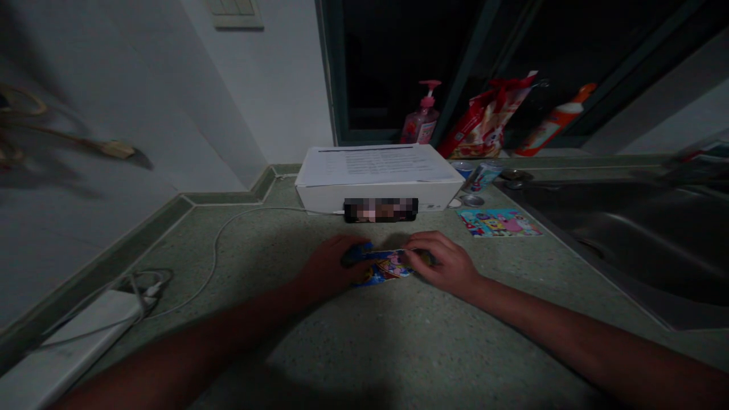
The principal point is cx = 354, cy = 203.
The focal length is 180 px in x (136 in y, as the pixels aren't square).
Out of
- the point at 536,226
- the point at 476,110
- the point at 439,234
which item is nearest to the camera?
the point at 439,234

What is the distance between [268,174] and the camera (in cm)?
53.5

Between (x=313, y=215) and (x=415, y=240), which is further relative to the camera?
(x=313, y=215)

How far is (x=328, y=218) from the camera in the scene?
1.426 feet

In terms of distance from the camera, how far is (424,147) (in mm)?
488

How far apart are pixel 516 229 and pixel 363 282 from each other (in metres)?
0.375

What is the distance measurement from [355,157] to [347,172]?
85 mm

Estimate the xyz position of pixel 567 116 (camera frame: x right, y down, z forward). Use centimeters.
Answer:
(57.4, -31.2, 47.5)

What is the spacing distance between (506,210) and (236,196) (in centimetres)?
69.6

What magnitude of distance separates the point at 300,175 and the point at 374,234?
232 millimetres

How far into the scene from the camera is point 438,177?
36.7cm

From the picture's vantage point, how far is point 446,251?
0.235m

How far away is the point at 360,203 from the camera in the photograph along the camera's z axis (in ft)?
1.264

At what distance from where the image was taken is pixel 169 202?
1.397 feet

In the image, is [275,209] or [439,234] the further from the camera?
[275,209]

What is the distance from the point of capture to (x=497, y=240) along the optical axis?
37.2 centimetres

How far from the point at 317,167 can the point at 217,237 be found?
30.6 cm

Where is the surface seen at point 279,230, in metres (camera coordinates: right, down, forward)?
(-0.174, 0.081, 0.405)

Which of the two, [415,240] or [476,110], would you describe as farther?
[476,110]

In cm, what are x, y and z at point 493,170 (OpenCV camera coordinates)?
(34.0, -11.0, 43.1)

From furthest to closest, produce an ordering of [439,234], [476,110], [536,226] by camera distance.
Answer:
[476,110] > [536,226] > [439,234]

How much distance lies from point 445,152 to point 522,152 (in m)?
0.259

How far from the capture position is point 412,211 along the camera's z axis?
410 mm
